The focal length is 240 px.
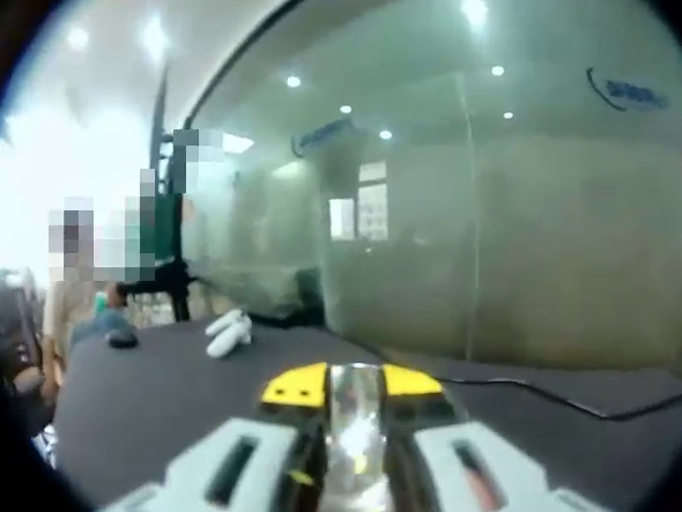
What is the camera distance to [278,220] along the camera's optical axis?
2.650 feet

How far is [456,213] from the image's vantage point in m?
0.41

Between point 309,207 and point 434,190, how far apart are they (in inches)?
14.56

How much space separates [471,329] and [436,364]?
0.10m

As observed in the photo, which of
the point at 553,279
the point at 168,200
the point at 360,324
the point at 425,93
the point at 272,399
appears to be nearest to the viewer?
the point at 272,399

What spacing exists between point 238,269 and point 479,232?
1.00 meters

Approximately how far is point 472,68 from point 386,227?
0.41m

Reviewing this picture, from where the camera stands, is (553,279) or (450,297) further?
(450,297)

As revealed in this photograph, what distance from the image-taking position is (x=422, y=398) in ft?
0.24

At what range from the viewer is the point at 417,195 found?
1.522 ft

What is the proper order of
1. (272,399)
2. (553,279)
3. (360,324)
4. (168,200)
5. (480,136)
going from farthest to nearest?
(168,200)
(360,324)
(480,136)
(553,279)
(272,399)

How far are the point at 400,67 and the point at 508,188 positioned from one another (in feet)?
1.25

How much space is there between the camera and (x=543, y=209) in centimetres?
29.8

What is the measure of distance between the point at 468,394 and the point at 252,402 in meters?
0.33

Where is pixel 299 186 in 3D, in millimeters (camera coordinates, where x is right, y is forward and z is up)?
(-126, 711, 210)

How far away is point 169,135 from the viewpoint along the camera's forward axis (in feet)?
2.18

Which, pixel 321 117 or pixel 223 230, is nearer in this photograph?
pixel 321 117

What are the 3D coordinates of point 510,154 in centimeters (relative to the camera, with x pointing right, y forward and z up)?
(29.7, 32.6, 18.2)

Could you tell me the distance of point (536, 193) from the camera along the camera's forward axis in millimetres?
303

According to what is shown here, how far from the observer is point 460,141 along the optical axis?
387 mm

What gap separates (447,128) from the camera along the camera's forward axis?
399mm

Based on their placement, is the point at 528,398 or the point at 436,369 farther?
the point at 436,369

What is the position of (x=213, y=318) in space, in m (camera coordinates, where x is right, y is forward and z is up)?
(-0.414, 0.689, -0.200)
